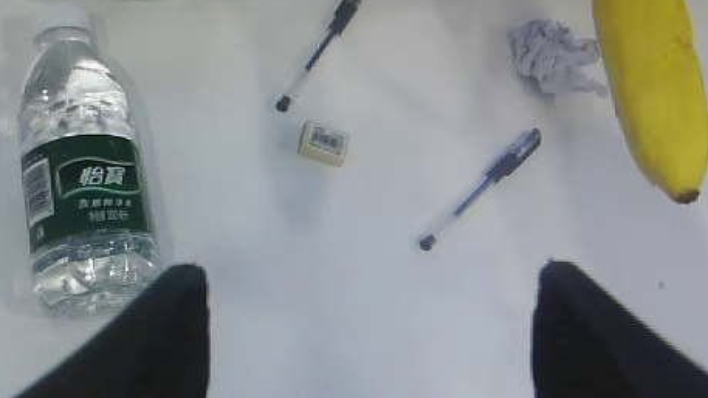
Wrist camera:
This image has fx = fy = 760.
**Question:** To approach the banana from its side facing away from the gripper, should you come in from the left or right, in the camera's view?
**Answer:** right

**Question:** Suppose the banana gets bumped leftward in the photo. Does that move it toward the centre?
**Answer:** yes

